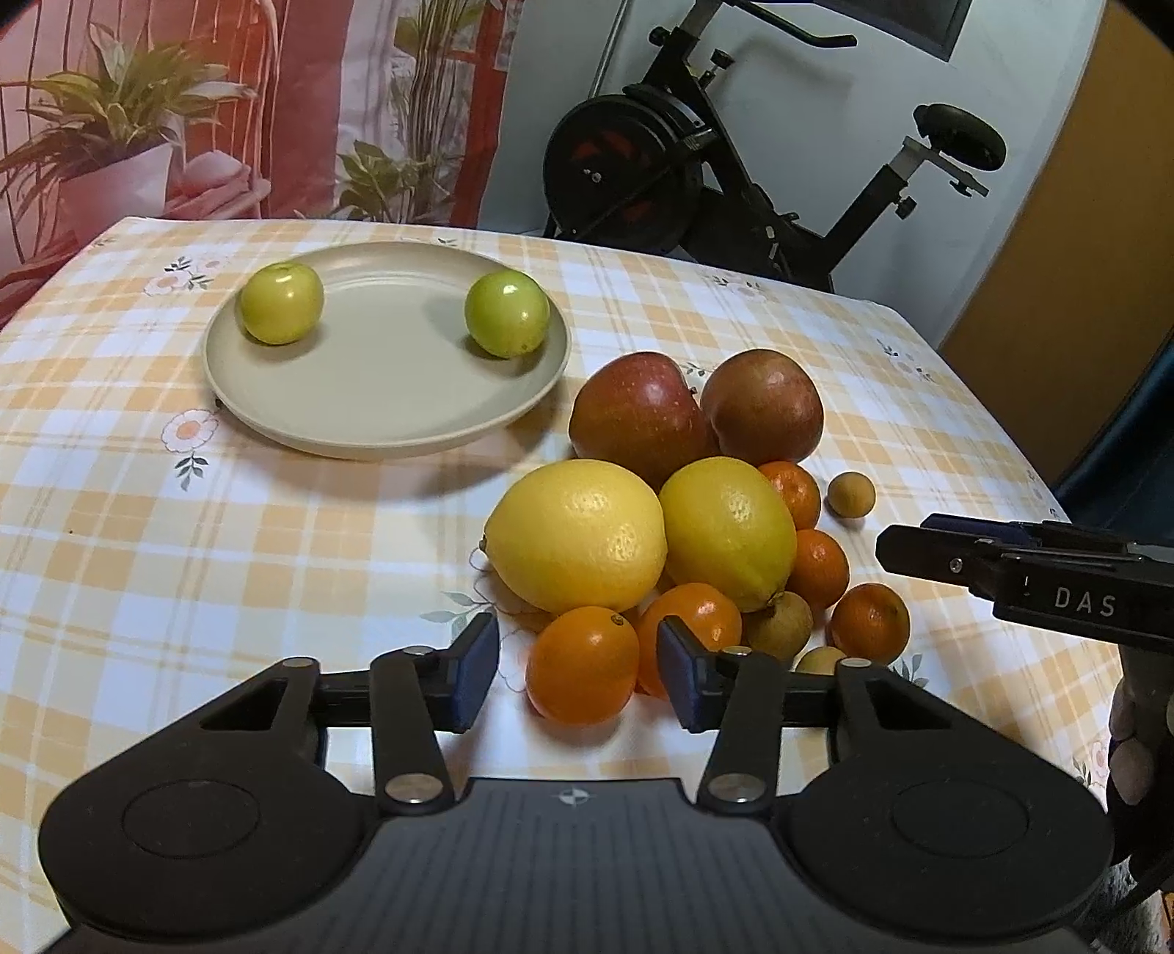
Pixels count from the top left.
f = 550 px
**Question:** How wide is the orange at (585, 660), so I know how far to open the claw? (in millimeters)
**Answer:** 32 millimeters

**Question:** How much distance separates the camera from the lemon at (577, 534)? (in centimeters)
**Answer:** 17.7 centimeters

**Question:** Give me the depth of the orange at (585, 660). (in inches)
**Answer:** 5.9 inches

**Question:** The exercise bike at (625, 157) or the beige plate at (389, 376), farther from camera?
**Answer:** The exercise bike

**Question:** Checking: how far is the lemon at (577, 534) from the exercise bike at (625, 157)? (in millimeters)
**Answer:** 1328 millimeters

